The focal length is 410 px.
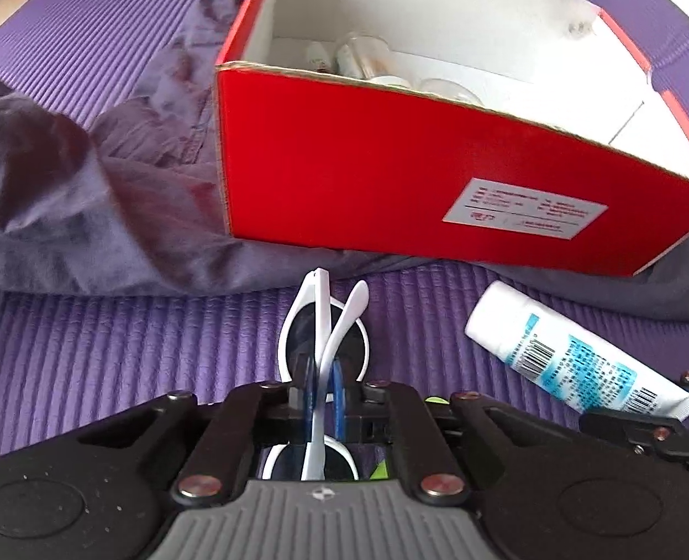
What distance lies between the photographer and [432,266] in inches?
9.21

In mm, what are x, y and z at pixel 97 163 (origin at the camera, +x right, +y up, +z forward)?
(-125, 58, 176)

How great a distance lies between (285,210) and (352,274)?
0.174ft

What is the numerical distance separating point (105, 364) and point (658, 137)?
37.4cm

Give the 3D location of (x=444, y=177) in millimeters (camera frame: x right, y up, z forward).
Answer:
(41, 42, 163)

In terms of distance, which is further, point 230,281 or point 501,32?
point 501,32

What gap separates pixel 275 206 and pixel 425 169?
6.8cm

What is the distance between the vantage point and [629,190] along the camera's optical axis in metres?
0.162

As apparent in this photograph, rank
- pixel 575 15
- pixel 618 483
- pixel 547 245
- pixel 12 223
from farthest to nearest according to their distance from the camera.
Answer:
1. pixel 575 15
2. pixel 547 245
3. pixel 12 223
4. pixel 618 483

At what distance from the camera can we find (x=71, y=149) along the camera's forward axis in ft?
0.544

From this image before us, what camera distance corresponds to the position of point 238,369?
0.612ft

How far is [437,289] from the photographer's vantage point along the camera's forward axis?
0.227 metres

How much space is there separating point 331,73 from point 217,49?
11.0 cm

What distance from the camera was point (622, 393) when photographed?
0.156 m

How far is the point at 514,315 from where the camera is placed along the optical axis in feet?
0.609

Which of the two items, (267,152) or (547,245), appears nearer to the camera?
(267,152)

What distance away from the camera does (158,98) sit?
25.7 cm

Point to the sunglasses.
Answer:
(326, 333)
